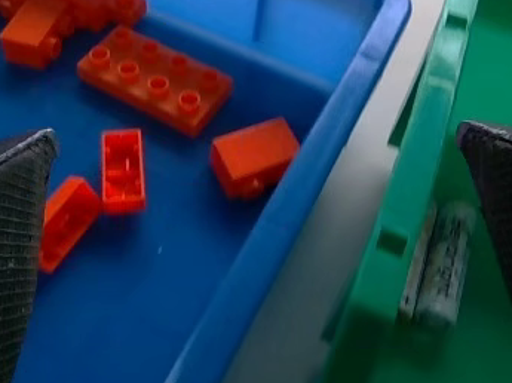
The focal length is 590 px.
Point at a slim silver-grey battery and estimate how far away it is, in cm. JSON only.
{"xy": [448, 251], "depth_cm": 19.9}
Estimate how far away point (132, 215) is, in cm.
21.9
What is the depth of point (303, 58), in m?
0.258
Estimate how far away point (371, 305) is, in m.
0.127
